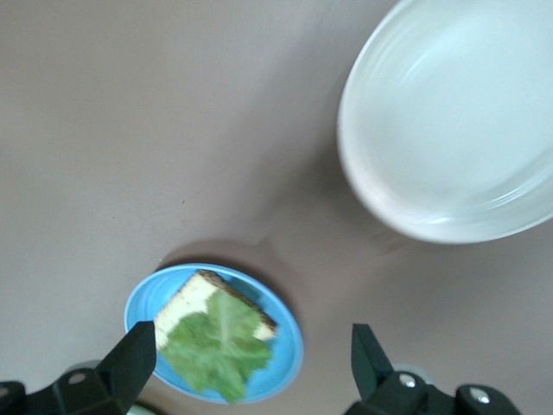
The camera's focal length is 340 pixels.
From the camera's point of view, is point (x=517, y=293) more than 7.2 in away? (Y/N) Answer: Y
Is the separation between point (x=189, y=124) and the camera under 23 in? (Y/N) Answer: Y
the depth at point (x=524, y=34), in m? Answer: The depth is 0.230 m.
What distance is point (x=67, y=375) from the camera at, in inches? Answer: It's roughly 4.2 in from the lens.
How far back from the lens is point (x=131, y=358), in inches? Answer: Estimated at 4.9 in.
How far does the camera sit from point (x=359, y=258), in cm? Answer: It's roughly 32.7 cm from the lens.
